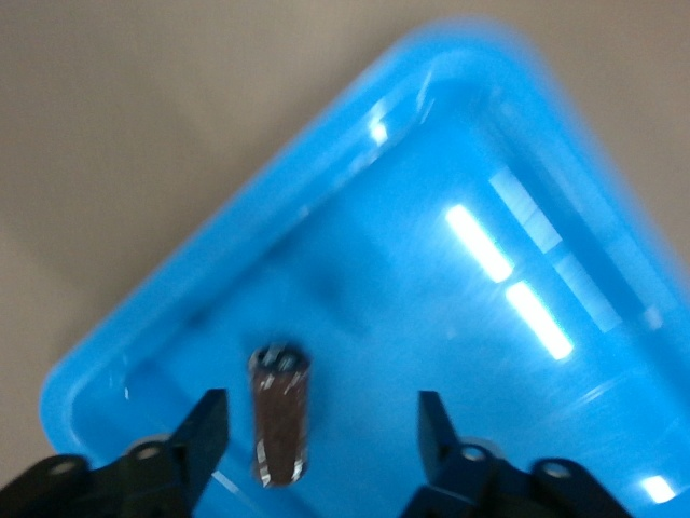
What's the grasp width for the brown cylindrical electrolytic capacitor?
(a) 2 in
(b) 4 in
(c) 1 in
(c)

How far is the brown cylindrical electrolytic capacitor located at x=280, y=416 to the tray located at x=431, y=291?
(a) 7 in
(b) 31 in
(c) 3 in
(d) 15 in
(c)

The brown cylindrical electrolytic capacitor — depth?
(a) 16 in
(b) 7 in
(b)

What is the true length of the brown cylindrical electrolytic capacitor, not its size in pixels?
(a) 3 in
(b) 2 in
(a)

